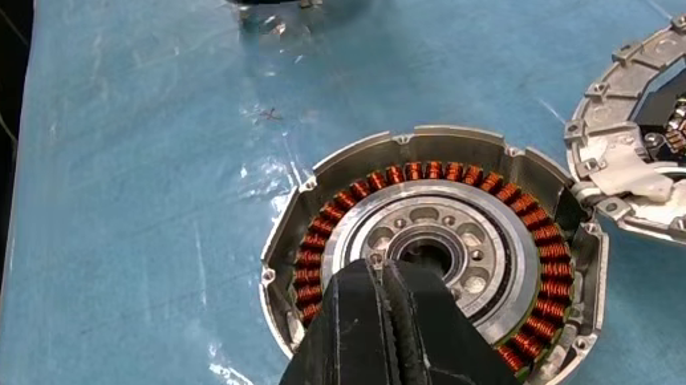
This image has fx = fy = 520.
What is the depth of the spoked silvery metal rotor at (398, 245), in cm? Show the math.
Physical size ≈ 8.7 cm
Endpoints: (279, 221), (604, 287)
Apparent size = √((604 - 279)² + (287 - 221)²) = 332 px
Depth = focal length × physical size / apparent size = 520 × 8.7 / 332 = 13.6 cm
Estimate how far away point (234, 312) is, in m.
0.18
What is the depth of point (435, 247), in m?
0.15
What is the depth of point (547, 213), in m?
0.15
